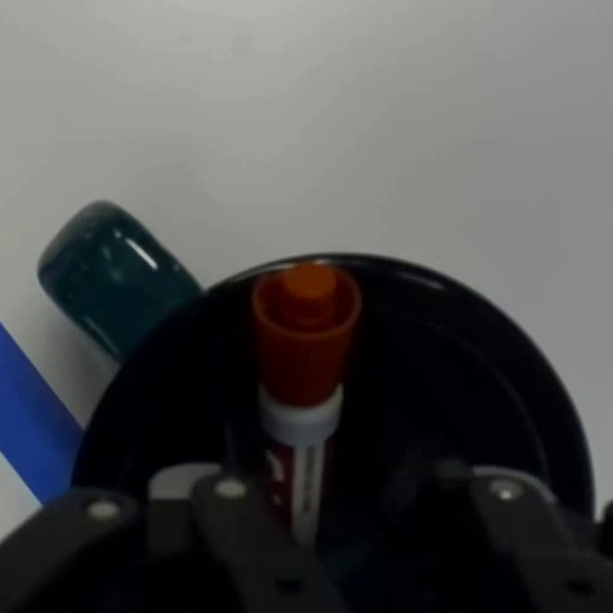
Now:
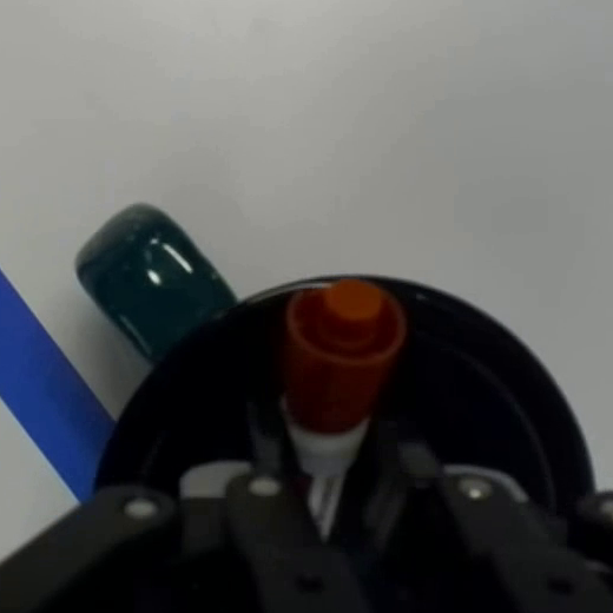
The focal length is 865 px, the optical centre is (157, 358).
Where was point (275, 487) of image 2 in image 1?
on the gripper
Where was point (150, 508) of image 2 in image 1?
on the gripper
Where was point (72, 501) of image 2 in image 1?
[35, 504]
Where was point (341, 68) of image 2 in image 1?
[303, 73]
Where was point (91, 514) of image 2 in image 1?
on the gripper
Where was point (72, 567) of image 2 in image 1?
on the gripper
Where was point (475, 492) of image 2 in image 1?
on the gripper
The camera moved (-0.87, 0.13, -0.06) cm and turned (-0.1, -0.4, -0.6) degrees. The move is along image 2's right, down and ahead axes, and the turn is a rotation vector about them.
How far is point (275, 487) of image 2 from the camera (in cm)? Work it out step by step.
Same point in image 1: it moves with the camera, so can't triangulate
Depth by eye ≈ 12.7 cm
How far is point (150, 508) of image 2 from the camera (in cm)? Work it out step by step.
Same point in image 1: it moves with the camera, so can't triangulate
Depth by eye ≈ 11.9 cm
